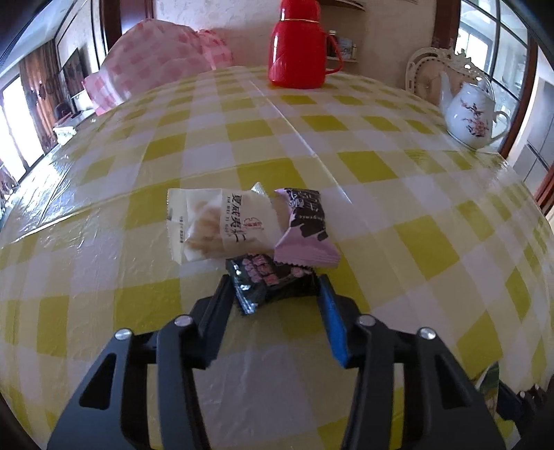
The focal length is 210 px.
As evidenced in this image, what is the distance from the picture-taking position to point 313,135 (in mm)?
252

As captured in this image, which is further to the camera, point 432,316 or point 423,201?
point 423,201

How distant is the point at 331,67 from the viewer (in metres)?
0.880

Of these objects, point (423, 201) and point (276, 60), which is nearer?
point (423, 201)

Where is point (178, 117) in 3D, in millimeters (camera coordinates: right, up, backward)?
(-167, 188, -301)

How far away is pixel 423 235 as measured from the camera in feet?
0.510

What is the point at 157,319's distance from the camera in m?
0.110

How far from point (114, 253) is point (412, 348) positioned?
0.201 metres

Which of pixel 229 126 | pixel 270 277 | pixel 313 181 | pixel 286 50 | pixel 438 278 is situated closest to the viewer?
pixel 270 277

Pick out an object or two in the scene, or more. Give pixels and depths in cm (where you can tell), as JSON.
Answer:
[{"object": "red thermos jug", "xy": [296, 45], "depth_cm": 32.8}, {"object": "black snack packet", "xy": [268, 282], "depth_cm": 10.6}, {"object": "yellow-checked tablecloth", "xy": [104, 242], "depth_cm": 14.2}, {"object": "pink-and-black packet", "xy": [306, 230], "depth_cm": 12.5}, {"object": "floral teapot", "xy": [471, 114]}]

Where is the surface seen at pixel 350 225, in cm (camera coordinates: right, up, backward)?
(5.8, 0.2, -16.0)

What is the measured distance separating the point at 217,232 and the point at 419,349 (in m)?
0.125

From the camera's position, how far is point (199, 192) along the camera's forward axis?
0.147 meters

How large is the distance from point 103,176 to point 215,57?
105.0 centimetres

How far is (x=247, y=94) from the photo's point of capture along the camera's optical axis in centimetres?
36.5

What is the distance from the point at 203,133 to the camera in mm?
254

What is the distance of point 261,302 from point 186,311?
5.1cm

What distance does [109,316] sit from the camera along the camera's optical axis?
105 millimetres
